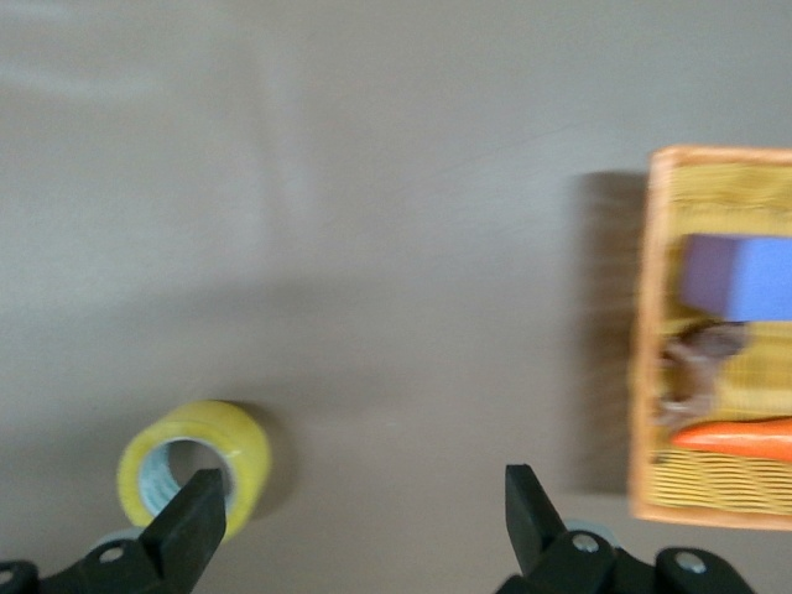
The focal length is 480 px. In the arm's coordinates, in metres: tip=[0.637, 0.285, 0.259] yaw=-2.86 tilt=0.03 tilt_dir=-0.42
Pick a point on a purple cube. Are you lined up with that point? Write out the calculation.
Purple cube: at (735, 275)
Going straight down, the gripper lands at: (390, 342)
Offset right in the image ≈ 0.249 m
Offset up in the image ≈ 0.058 m
Image right, in the arm's axes = (cos(yaw), sin(yaw)) = (cos(-2.86), sin(-2.86)) = (-0.961, -0.278)
Image up, in the arm's axes = (-sin(yaw), cos(yaw)) = (0.278, -0.961)
Move = offset right × image right + offset up × image up = 0.249 × (-0.961, -0.278) + 0.058 × (0.278, -0.961) = (-0.223, -0.125) m
Target = tip + move = (0.637, 0.285) + (-0.223, -0.125) = (0.414, 0.160) m
Length of the move = √((-0.223)² + (-0.125)²) = 0.256 m
Lined up (within 0.02 m)? 0.256 ≥ 0.02, so no
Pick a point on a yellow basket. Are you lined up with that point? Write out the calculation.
Yellow basket: at (705, 188)
Going straight down, the gripper lands at: (390, 342)
Offset right in the image ≈ 0.242 m
Offset up in the image ≈ 0.123 m
Image right, in the arm's axes = (cos(yaw), sin(yaw)) = (cos(-2.86), sin(-2.86)) = (-0.961, -0.278)
Image up, in the arm's axes = (-sin(yaw), cos(yaw)) = (0.278, -0.961)
Move = offset right × image right + offset up × image up = 0.242 × (-0.961, -0.278) + 0.123 × (0.278, -0.961) = (-0.198, -0.185) m
Target = tip + move = (0.637, 0.285) + (-0.198, -0.185) = (0.439, 0.100) m
Length of the move = √((-0.198)² + (-0.185)²) = 0.271 m
Lined up (within 0.02 m)? 0.271 ≥ 0.02, so no
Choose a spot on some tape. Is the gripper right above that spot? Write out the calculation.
Tape: at (218, 426)
Going straight down, the gripper lands at: (390, 342)
Offset right in the image ≈ -0.135 m
Offset up in the image ≈ -0.060 m
Image right, in the arm's axes = (cos(yaw), sin(yaw)) = (cos(-2.86), sin(-2.86)) = (-0.961, -0.278)
Image up, in the arm's axes = (-sin(yaw), cos(yaw)) = (0.278, -0.961)
Move = offset right × image right + offset up × image up = -0.135 × (-0.961, -0.278) + (-0.060) × (0.278, -0.961) = (0.113, 0.095) m
Target = tip + move = (0.637, 0.285) + (0.113, 0.095) = (0.750, 0.380) m
Length of the move = √(0.113² + 0.095²) = 0.148 m
Lined up (within 0.02 m)? 0.148 ≥ 0.02, so no
